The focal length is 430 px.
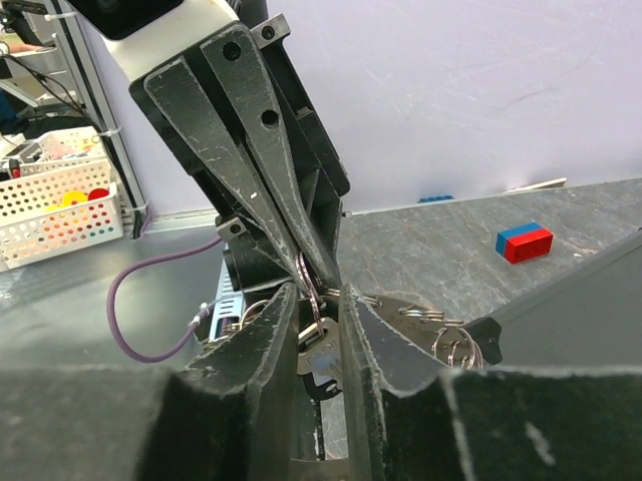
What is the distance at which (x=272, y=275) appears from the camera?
47.1 centimetres

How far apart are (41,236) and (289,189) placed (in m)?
0.690

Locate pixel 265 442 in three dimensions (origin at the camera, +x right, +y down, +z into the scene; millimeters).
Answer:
(-9, 31, 66)

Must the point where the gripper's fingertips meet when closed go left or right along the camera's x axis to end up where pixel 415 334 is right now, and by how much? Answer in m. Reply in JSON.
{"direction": "right", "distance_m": 0.039}

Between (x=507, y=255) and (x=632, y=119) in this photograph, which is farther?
(x=632, y=119)

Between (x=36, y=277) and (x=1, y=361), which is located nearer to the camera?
(x=1, y=361)

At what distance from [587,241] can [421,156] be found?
1.004 feet

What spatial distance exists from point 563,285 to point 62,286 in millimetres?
680

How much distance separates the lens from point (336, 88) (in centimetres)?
71.6

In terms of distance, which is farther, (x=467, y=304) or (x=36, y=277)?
(x=36, y=277)

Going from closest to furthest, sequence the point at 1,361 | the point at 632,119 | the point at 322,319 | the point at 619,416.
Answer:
the point at 619,416, the point at 322,319, the point at 1,361, the point at 632,119

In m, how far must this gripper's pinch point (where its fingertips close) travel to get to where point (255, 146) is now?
0.072

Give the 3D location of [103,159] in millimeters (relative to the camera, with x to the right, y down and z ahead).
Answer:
(-424, -158, 846)

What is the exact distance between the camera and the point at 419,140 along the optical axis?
2.551ft

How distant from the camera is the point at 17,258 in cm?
70.7

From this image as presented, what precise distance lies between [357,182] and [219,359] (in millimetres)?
752

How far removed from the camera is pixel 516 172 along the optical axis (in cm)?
82.6

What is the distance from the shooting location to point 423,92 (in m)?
0.730

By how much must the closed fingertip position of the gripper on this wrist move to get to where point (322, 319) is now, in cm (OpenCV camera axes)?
(0.1, 1.2, 1.4)

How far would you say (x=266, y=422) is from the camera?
6.7cm

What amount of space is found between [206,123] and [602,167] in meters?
0.884

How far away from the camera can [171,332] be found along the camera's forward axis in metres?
0.560

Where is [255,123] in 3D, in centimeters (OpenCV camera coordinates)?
(-2.8, -5.0, 18.5)

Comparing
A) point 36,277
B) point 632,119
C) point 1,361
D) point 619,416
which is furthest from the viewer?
point 632,119

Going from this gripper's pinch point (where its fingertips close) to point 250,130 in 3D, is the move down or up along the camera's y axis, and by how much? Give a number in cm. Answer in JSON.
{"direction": "up", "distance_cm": 6.4}

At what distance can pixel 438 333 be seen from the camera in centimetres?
17.6

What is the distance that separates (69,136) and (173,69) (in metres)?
1.022
